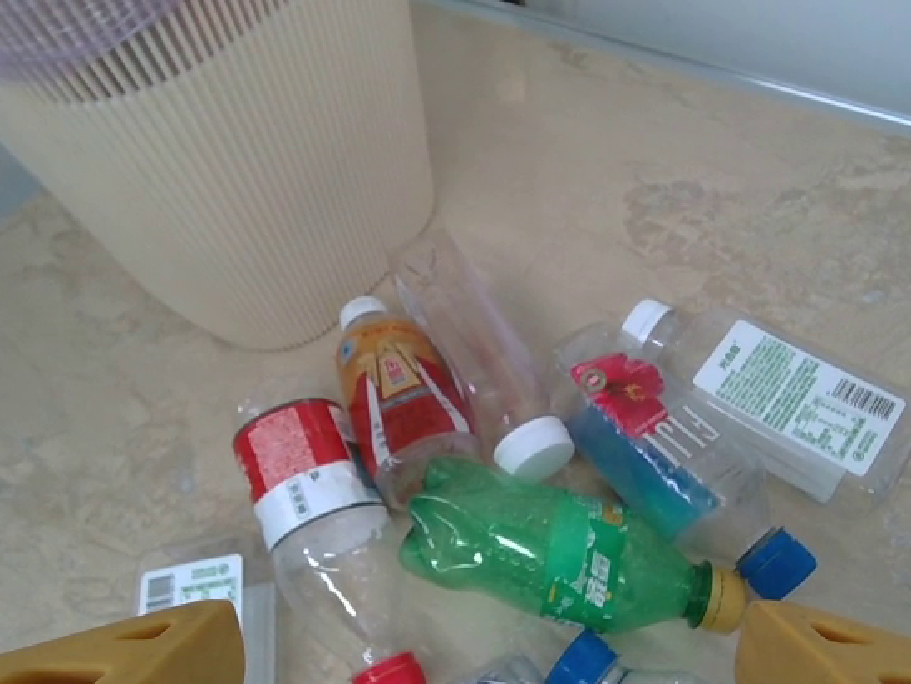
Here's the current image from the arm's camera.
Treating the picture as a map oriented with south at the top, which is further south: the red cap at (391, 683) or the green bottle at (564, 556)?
the green bottle

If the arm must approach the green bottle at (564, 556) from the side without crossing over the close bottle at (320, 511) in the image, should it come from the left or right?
right

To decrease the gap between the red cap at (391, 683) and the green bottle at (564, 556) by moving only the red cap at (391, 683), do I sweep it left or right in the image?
right

